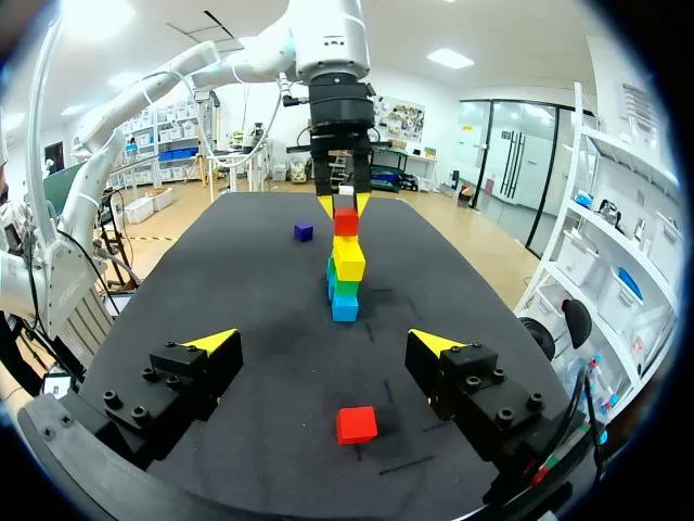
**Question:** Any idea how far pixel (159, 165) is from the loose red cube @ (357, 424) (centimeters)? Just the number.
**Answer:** 519.8

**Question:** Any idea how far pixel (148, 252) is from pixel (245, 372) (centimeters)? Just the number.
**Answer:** 214.3

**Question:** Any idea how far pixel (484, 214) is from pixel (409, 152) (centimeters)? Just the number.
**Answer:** 191.9

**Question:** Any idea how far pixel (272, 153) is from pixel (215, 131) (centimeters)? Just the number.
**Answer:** 121.8

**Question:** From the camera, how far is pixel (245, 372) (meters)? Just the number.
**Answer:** 0.214

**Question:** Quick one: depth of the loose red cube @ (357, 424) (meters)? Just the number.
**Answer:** 0.153

